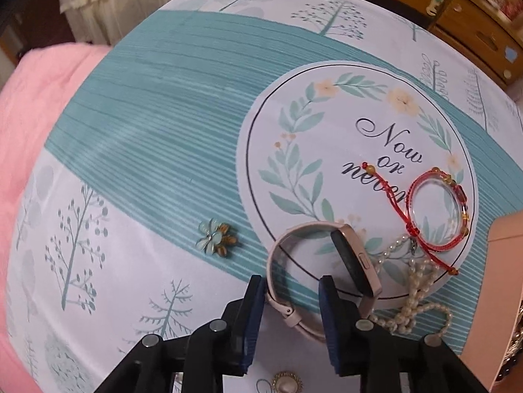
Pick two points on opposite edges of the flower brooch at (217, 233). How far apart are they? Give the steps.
Actual span ≈ 1.9 cm
Edge pixels: (214, 254), (220, 222)
Apparent span = √((220 - 214)² + (254 - 222)²) = 33 px
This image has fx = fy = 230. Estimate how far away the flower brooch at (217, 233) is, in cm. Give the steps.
Depth = focal length · actual span / apparent span = 230 · 1.9 / 33 = 13.2 cm
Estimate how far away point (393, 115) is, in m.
0.163
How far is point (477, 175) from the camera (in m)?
0.164
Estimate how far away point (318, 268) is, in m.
0.135
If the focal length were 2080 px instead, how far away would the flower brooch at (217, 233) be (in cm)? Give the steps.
Depth = focal length · actual span / apparent span = 2080 · 1.9 / 33 = 119.8 cm
